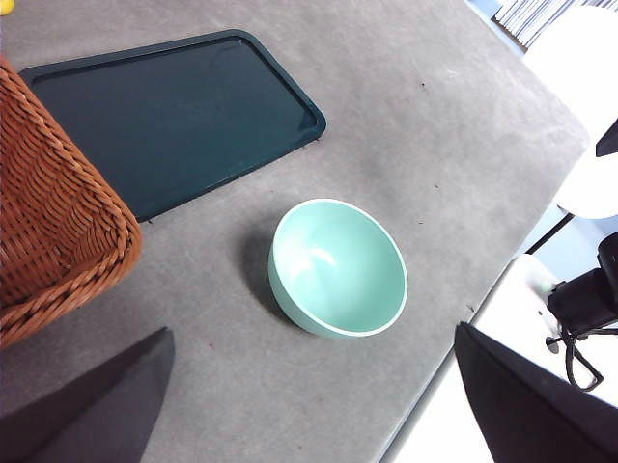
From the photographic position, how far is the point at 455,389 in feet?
1.331

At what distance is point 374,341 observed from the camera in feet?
1.294

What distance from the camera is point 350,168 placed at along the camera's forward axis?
49.4cm

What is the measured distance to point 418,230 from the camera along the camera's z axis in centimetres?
49.3

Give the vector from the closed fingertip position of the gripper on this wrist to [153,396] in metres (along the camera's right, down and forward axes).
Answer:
(-0.041, 0.011, -0.014)

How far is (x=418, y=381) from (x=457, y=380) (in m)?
0.045

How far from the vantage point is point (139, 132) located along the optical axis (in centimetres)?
38.6

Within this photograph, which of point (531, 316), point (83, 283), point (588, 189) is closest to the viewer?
point (83, 283)

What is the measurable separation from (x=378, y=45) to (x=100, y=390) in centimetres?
66.3

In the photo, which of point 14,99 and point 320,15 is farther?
point 320,15

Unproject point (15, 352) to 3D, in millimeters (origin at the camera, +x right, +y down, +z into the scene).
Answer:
(-184, 74, 269)

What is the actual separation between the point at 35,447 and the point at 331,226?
337 mm

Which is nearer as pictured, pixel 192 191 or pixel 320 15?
pixel 192 191

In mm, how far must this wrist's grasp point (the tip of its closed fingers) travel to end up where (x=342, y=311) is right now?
266

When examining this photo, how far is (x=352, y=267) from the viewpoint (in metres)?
0.407

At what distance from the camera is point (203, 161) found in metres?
0.402

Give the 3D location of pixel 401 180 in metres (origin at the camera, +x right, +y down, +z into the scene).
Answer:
(0.101, -0.061, 0.523)

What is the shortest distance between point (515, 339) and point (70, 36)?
536 millimetres

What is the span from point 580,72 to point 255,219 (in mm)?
1092

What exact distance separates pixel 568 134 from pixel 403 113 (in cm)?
40.4

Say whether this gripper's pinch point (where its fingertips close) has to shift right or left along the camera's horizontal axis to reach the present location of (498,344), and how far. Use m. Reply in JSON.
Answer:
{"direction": "right", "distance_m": 0.043}

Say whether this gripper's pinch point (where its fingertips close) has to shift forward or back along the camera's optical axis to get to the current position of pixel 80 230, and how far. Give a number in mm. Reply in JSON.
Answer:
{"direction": "forward", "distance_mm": 164}

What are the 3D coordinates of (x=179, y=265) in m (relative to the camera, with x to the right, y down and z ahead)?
(-0.108, 0.027, 0.345)

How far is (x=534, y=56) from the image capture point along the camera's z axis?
46.88 inches

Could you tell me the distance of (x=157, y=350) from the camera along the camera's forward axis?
11.1 cm

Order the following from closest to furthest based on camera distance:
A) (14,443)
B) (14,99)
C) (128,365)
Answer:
(14,443) → (128,365) → (14,99)

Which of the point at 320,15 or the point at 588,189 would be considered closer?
the point at 320,15
